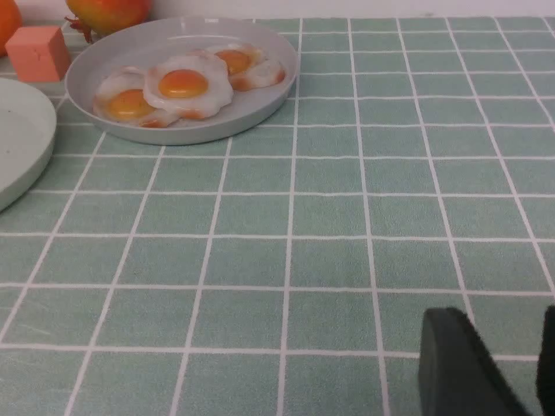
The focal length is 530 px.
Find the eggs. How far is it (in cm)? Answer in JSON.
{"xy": [183, 85], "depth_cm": 41.8}
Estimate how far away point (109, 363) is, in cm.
26.0
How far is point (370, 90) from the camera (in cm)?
44.3
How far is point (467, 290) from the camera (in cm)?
28.8
